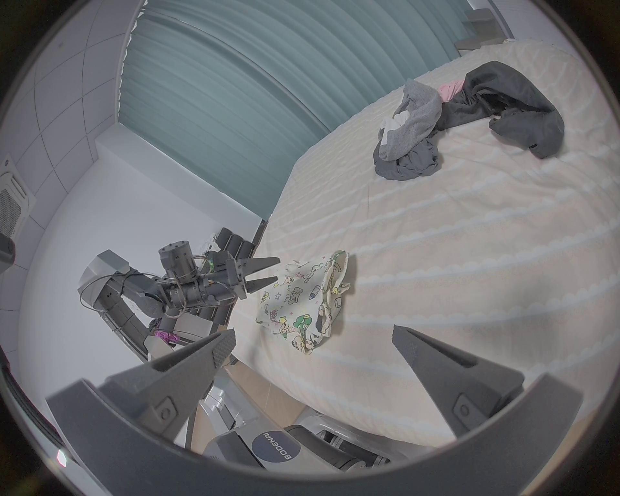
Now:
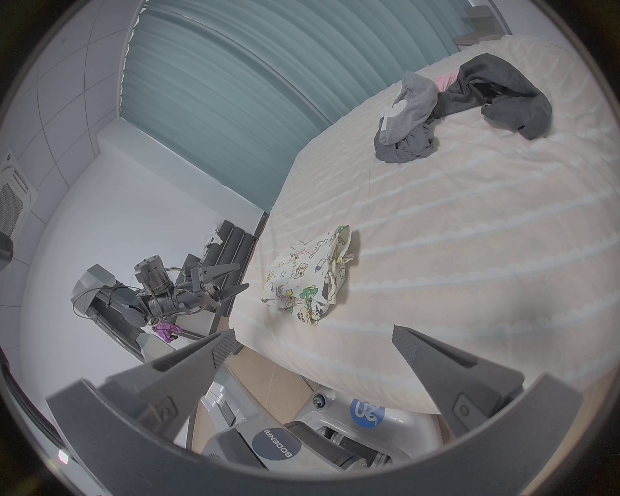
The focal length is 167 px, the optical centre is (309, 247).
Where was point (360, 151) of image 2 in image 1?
[359, 164]
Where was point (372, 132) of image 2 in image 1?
[371, 143]
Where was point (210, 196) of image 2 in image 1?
[208, 203]
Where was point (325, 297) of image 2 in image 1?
[319, 330]
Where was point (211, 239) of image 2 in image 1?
[209, 247]
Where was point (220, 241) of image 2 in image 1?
[218, 249]
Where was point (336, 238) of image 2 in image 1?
[331, 266]
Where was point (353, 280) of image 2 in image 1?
[348, 310]
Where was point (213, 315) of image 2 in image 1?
[211, 323]
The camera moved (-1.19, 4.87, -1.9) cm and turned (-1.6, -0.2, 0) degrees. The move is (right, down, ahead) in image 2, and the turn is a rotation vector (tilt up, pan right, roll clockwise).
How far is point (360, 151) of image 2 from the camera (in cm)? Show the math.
Same point in image 1: (359, 164)
Lens distortion: too large to triangulate
Estimated depth ~ 58.6 cm
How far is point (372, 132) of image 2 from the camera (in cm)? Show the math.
Same point in image 1: (371, 143)
Lens distortion: too large to triangulate
Estimated depth ~ 59.7 cm
